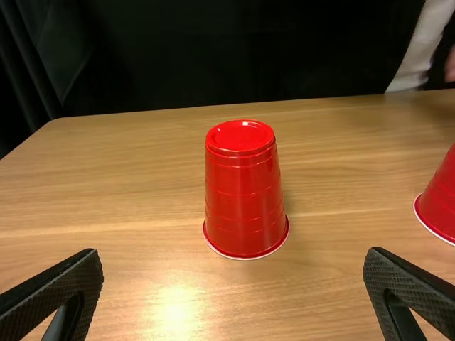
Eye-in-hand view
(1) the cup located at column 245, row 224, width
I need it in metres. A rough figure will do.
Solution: 0.07 metres
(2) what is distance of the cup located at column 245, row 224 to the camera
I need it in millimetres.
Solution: 256 millimetres
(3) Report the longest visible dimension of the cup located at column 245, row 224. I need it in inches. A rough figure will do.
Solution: 5 inches
